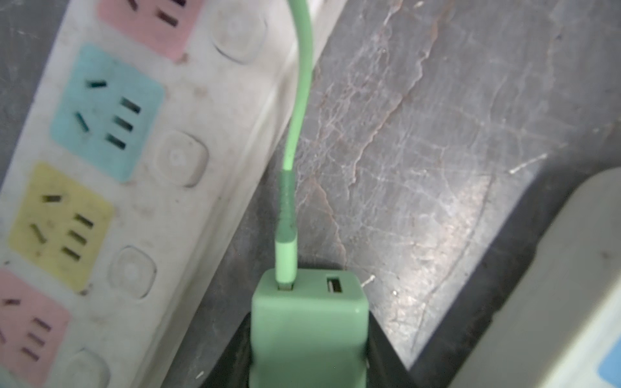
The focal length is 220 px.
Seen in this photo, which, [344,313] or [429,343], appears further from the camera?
[429,343]

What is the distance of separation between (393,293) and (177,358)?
0.365 feet

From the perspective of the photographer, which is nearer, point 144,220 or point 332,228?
point 144,220

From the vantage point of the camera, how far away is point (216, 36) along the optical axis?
0.225 ft

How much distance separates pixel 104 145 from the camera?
0.243 ft

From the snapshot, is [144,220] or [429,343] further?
[429,343]

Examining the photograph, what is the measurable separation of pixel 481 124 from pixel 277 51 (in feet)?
0.282

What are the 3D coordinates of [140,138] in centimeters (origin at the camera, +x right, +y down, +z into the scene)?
(-5.6, -1.9, 7.3)

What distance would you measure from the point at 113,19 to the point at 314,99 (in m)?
0.073

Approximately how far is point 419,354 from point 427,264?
3.9 centimetres

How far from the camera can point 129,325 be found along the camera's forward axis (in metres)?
0.077

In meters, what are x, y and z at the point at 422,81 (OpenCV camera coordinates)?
(0.048, -0.046, 0.092)

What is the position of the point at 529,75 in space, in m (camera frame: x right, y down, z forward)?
(0.090, -0.046, 0.088)

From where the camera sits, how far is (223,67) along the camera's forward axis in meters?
0.069

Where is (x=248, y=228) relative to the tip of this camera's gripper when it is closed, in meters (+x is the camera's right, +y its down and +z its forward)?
(-0.028, -0.037, 0.008)

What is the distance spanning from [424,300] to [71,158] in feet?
0.483

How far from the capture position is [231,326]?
0.347 feet

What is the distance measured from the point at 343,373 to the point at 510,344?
0.065 metres

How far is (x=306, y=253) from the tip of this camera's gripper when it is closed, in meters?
0.028

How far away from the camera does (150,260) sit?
7.5 centimetres

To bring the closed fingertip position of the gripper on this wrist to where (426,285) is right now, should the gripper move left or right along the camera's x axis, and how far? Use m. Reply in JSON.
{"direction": "right", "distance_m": 0.053}

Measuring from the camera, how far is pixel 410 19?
3.57 inches

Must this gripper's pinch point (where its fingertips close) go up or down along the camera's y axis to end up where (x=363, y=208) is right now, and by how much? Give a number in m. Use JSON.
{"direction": "up", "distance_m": 0.046}

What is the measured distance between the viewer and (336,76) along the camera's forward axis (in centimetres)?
9.5

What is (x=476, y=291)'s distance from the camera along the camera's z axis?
0.309ft
